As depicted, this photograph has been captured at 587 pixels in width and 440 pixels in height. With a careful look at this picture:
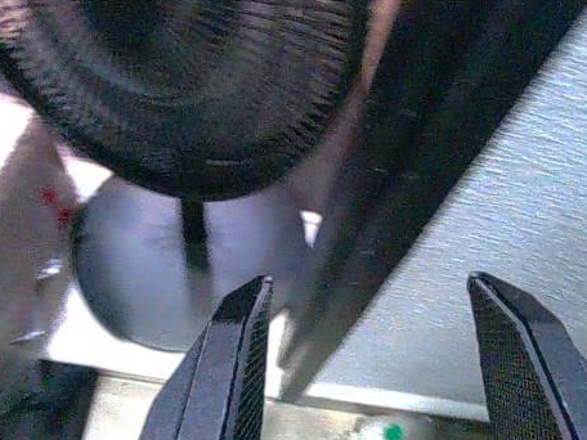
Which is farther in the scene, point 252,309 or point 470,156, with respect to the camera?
point 470,156

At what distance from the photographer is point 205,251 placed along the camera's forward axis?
2.529 feet

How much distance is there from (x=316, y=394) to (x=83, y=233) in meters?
0.39

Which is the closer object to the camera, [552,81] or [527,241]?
[552,81]

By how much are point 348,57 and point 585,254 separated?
195 mm

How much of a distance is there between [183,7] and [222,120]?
0.09m

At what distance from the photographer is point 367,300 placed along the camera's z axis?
1.241 feet

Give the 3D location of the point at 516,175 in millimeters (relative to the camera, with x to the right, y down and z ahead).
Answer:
(97, -19, 224)

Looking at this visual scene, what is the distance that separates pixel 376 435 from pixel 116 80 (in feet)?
1.77

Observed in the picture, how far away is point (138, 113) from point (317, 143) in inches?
6.10

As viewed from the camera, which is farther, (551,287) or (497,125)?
(551,287)

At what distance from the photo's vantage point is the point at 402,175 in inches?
9.97

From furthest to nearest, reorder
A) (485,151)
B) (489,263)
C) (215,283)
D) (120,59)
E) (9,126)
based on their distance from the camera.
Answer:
(215,283), (9,126), (120,59), (489,263), (485,151)

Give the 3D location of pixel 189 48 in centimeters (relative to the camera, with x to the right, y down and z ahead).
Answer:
(-7.6, -12.5, 38.6)

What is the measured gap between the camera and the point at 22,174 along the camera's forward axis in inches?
22.71

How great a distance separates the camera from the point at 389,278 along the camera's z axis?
0.34 meters

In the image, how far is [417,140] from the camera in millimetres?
232

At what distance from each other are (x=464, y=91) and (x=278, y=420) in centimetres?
64.1

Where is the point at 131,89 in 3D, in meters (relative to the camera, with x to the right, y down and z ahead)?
(-0.131, -0.106, 0.431)

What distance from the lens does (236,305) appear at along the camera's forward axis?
9.4cm

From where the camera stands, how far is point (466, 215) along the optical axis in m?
0.26

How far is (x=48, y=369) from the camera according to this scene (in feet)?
2.28

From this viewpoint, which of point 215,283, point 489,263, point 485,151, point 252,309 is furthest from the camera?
point 215,283
